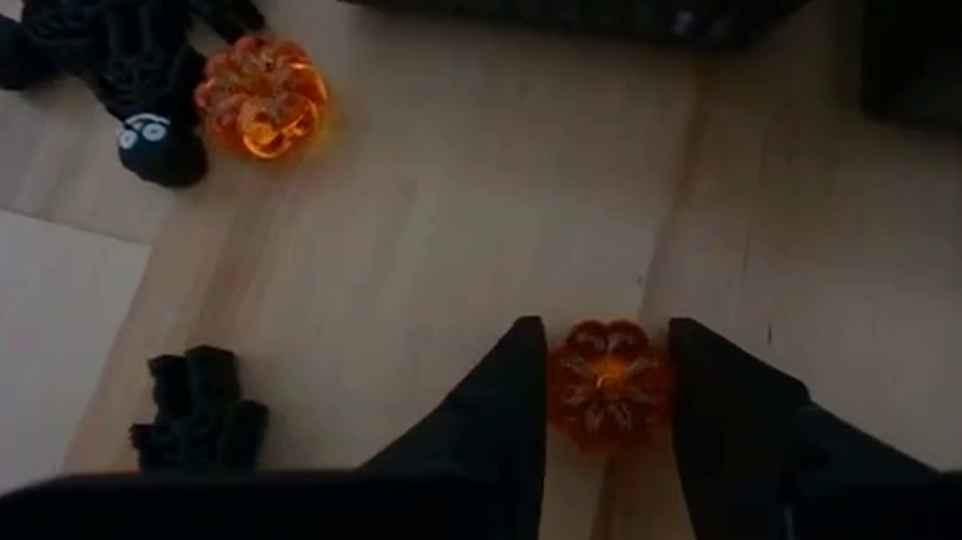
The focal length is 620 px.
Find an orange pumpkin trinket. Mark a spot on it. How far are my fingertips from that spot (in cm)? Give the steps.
Where the fingertips would meet: pixel (621, 354), depth ≈ 11.0 cm
Orange pumpkin trinket: pixel (260, 94), depth ≈ 11.6 cm
Forward = object depth - fingertip depth = 11.6 - 11.0 = 0.6 cm
Right of the fingertips ≈ -6.7 cm
Down from the fingertips ≈ -4.8 cm
Straight-line distance = √(forward² + right² + down²) = √(0.6² + (-6.7)² + (-4.8)²) = 8.3 cm
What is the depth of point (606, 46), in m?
0.128
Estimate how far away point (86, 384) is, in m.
0.112
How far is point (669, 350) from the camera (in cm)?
10.9
